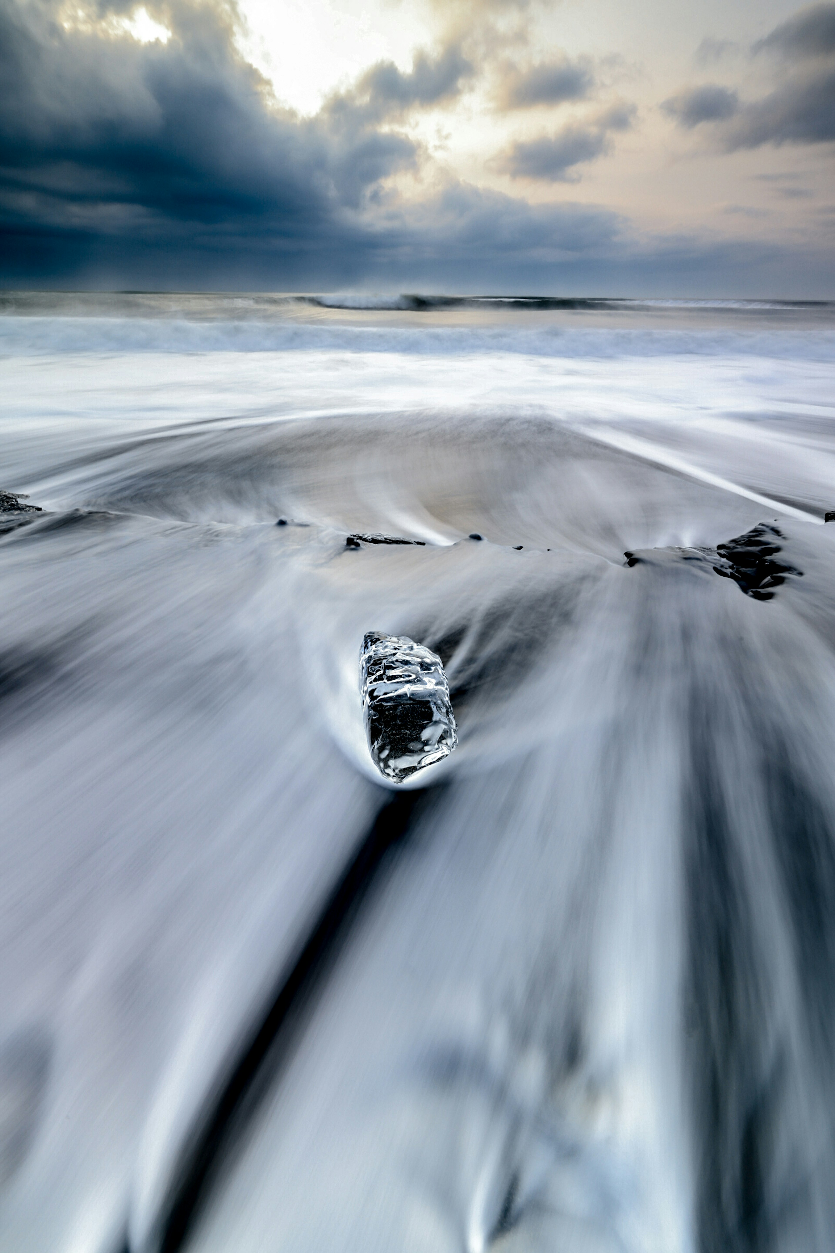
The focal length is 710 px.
For the log: distance between the dark rock at (755,562) and the ice chunk at (404,704)?
1.74 meters
Estimate the distance between the camera and point (621,847).
1.71 meters
Along the viewing direction, how far away is the dark rock at (755,562)?
2.84 meters
If I'm looking through this camera, how far away is the ice chunk at (404,704)?
1.90 meters
